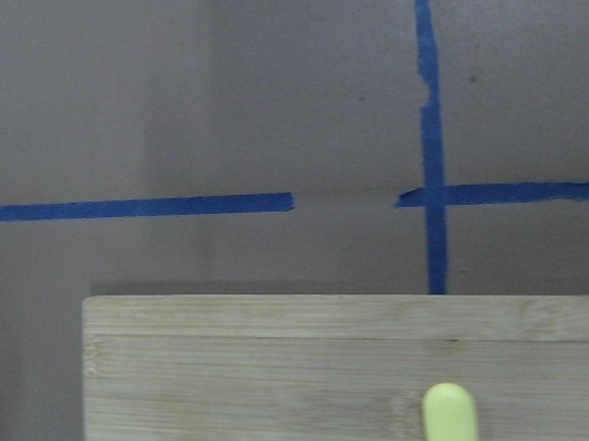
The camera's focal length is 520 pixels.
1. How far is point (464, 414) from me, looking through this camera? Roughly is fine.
It's 0.24 m away.
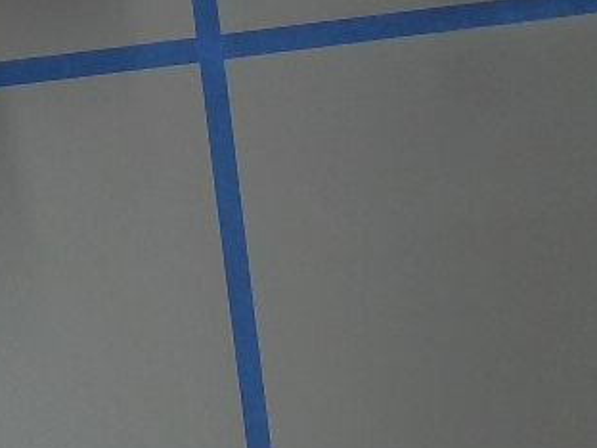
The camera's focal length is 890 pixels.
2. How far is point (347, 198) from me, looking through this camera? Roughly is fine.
It's 0.37 m away.
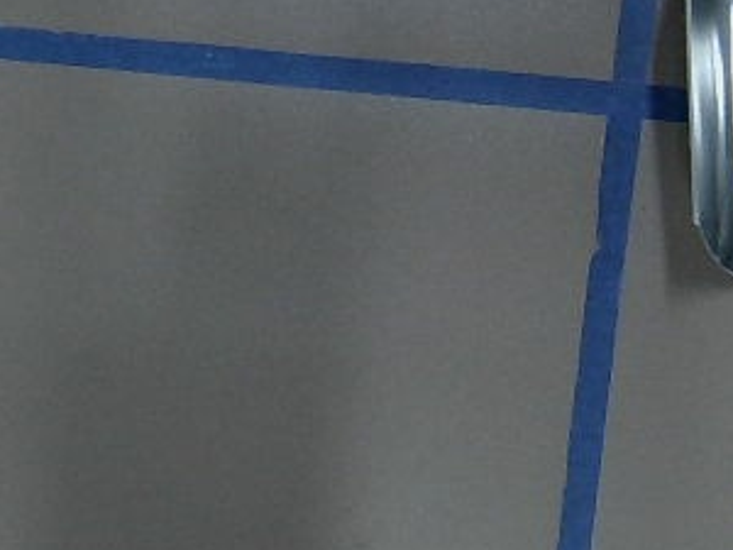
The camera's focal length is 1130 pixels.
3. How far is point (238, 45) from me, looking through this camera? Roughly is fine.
It's 0.34 m away.
